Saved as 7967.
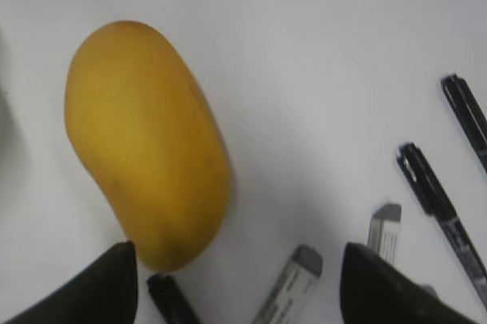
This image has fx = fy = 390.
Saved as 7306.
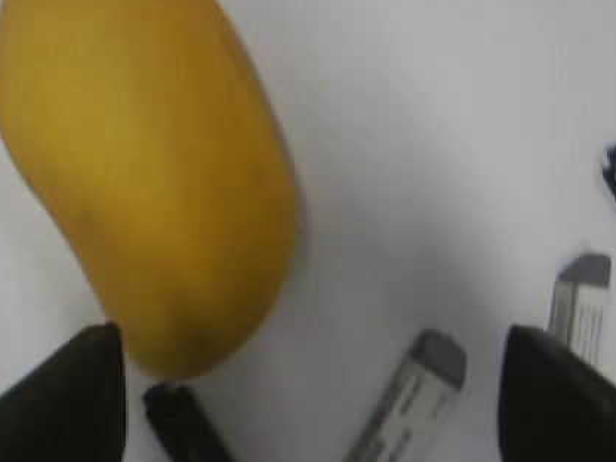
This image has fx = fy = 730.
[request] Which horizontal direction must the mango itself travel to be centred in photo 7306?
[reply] right
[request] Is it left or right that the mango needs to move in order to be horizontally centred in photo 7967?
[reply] right
